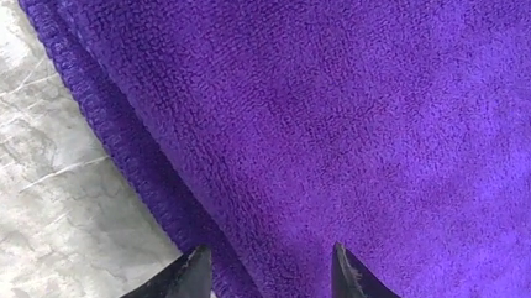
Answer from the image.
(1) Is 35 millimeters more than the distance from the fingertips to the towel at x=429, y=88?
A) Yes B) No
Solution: B
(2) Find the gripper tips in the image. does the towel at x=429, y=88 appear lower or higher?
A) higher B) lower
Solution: A
